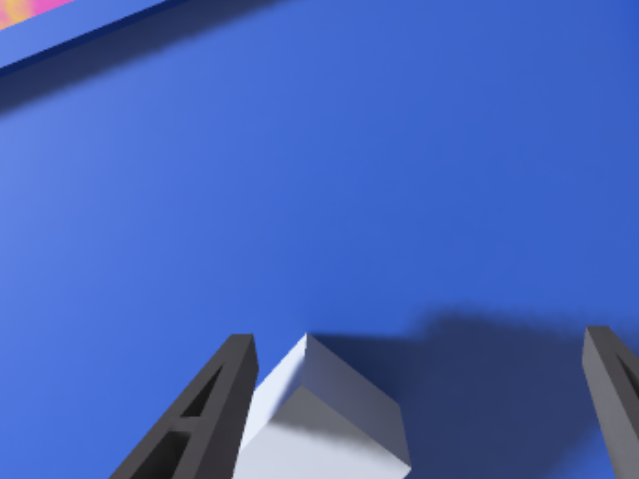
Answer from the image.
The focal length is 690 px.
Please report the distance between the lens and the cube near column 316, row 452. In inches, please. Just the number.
5.5
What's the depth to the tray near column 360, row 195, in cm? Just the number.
15.9
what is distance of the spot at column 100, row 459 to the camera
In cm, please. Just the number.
17.4
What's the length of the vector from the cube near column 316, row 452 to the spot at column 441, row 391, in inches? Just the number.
1.7
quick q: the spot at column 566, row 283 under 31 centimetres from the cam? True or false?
True.
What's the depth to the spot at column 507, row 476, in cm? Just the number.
17.3
